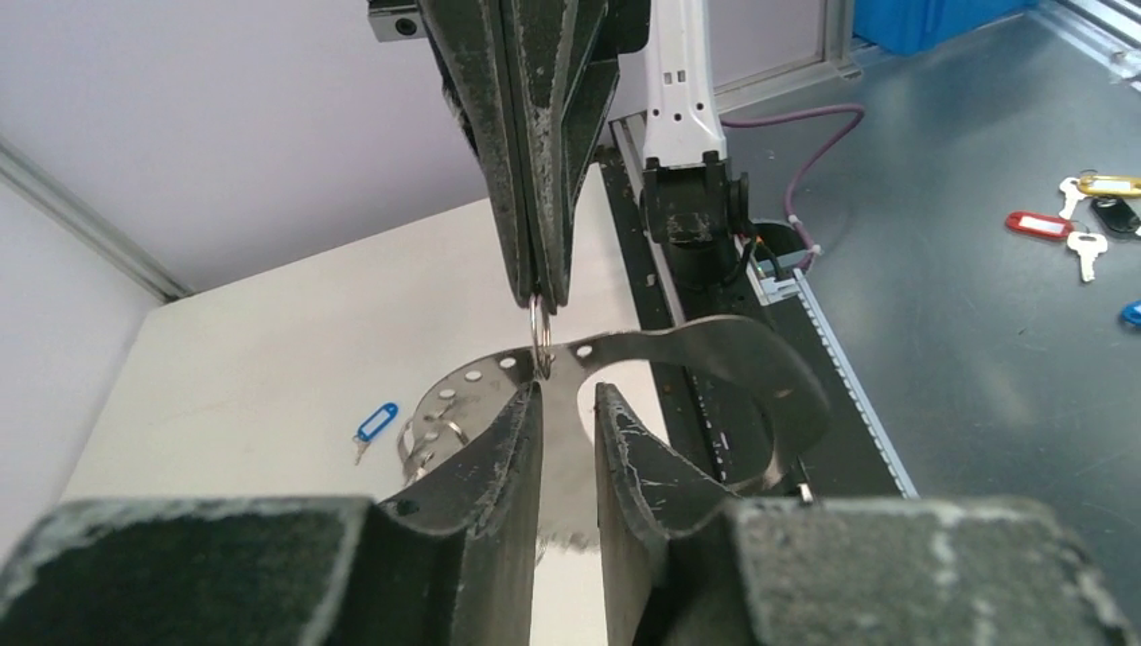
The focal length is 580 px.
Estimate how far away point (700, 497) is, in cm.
7.8
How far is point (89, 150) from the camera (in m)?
0.729
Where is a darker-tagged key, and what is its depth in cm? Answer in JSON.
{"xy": [1114, 221], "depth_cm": 48.7}
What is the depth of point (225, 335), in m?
0.771
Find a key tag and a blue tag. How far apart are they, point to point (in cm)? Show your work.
Key tag: at (1039, 225), depth ≈ 50.5 cm
Blue tag: at (382, 417), depth ≈ 60.2 cm
Gap across the image ≈ 63.7 cm
Depth gap = 60.2 − 50.5 = 9.7 cm
Straight-line distance = √(gap across the image² + depth gap²) = √(63.7² + 9.7²) = 64.4 cm
